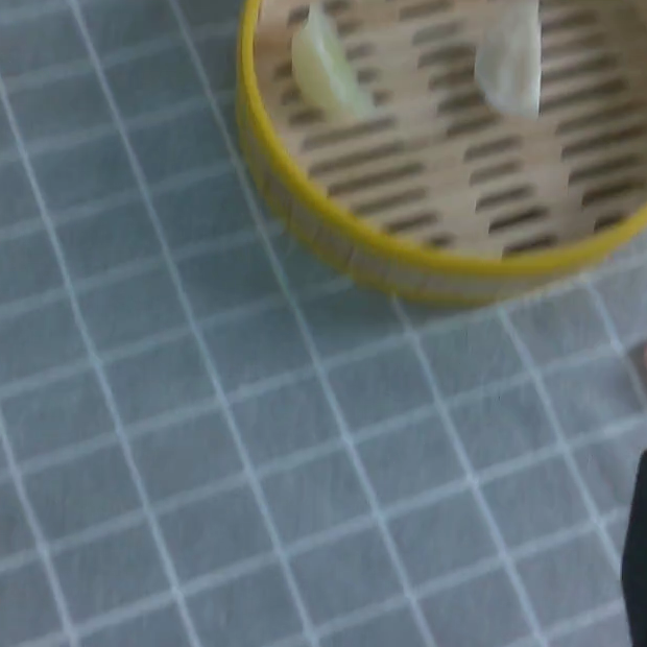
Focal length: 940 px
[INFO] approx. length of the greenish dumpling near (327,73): 5cm
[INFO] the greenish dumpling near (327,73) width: 3cm
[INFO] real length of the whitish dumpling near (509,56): 5cm
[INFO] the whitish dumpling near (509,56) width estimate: 3cm
